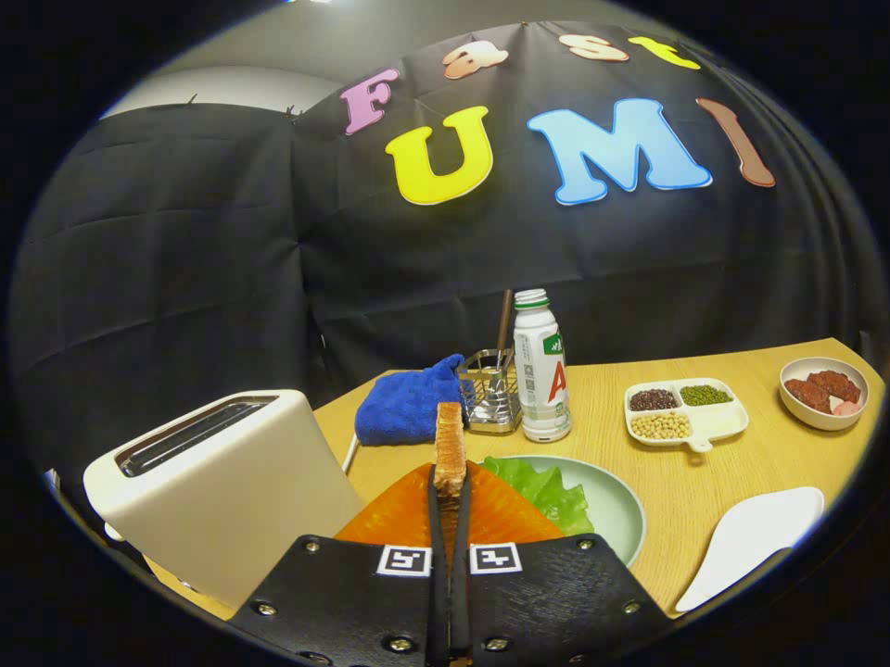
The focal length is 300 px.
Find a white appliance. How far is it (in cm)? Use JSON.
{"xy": [226, 483], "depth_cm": 12.1}
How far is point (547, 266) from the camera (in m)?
0.59
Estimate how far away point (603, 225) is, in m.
0.51
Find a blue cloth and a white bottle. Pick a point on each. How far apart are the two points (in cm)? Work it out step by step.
Blue cloth: pixel (400, 409), depth ≈ 41.4 cm
White bottle: pixel (540, 355), depth ≈ 31.9 cm
Difference across the image ≈ 19.1 cm
Depth difference = 41.4 - 31.9 = 9.5 cm
Distance = √(difference across the image² + depth difference²) = √(19.1² + 9.5²) = 21.3 cm
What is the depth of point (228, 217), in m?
0.71
